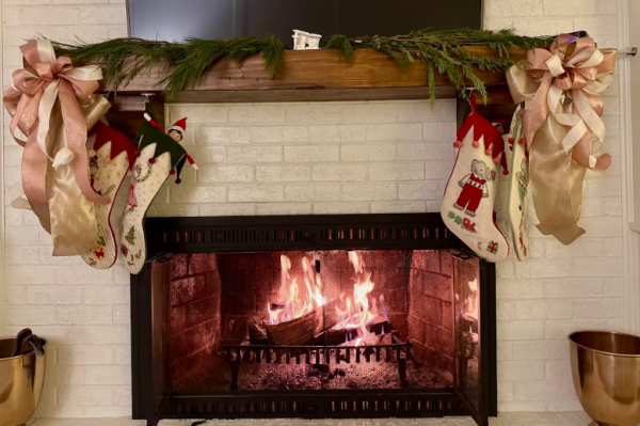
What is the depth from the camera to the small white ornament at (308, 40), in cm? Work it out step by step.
Opposite edges: (292, 37), (321, 37)
True size across the view: about 10.6 cm
Size in the image = 321 - 292 = 29 px
Focal length: about 460 px
Distance = focal length * true size / size in the image = 460 * 10.6 / 29 = 168.1 cm
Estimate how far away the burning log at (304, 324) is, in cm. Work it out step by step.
Opposite edges: (267, 338), (336, 315)
True size across the view: about 31.1 cm
Size in the image = sqrt((336 - 267)^2 + (338 - 315)^2) = 73 px
Distance = focal length * true size / size in the image = 460 * 31.1 / 73 = 196.0 cm
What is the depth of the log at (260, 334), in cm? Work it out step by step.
Opposite edges: (255, 322), (255, 344)
True size across the view: about 9.4 cm
Size in the image = 344 - 322 = 22 px
Distance = focal length * true size / size in the image = 460 * 9.4 / 22 = 196.5 cm
